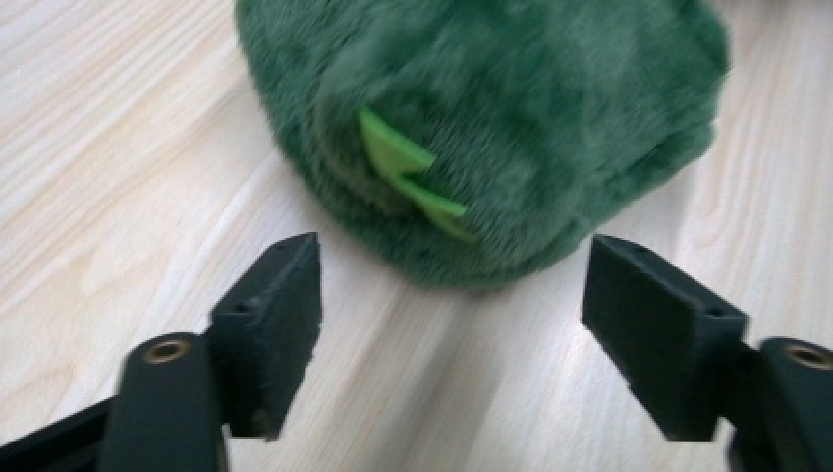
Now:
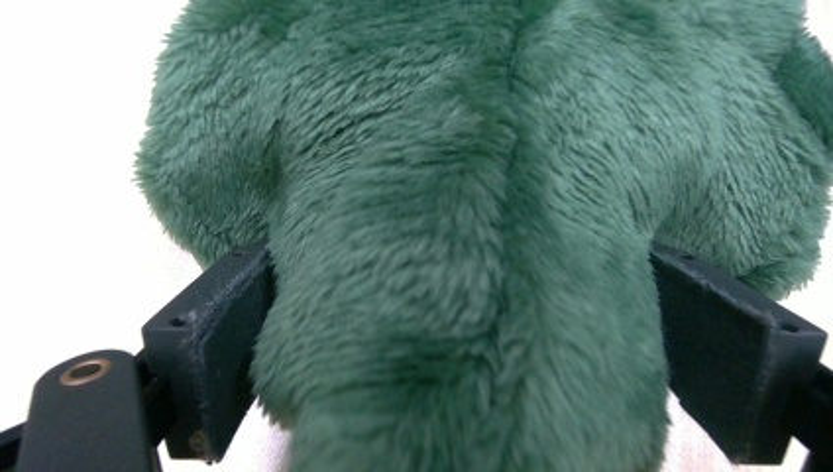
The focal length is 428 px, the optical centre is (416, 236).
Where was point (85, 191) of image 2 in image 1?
[191, 61]
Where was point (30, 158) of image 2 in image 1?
[156, 34]
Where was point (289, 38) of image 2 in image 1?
out of view
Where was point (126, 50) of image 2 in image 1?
out of view
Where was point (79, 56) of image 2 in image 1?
out of view
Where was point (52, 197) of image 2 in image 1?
[168, 61]
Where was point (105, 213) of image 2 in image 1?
[203, 77]
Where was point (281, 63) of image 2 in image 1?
out of view
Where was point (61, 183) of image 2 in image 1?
[175, 53]
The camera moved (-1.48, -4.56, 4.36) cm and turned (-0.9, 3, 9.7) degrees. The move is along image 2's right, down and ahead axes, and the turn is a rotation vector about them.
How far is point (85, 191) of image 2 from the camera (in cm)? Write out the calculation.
Same point in image 1: (191, 61)
Lens distortion: small
Without the rotation = (191, 61) rotated by (0.9, -3, -9.7) degrees = (132, 91)
Parallax in y = 91 - 191 = -100 px
Pixels from centre = 91 - 236 = -145 px
Depth = (focal length · move down - pixels from centre · move ahead) / parallax = (428 · (-4.56) - (-145) · 4.36) / (-100) = (-1951.68 - (-632.2)) / (-100) = -1319.48 / (-100) = 13.2 cm
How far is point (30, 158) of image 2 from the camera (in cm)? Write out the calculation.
Same point in image 1: (156, 34)
Lens distortion: small
Without the rotation = (156, 34) rotated by (0.9, -3, -9.7) degrees = (90, 69)
Parallax in y = 69 - 158 = -89 px
Pixels from centre = 69 - 236 = -167 px
Depth = (focal length · move down - pixels from centre · move ahead) / parallax = (428 · (-4.56) - (-167) · 4.36) / (-89) = (-1951.68 - (-728.12)) / (-89) = -1223.56 / (-89) = 13.7 cm
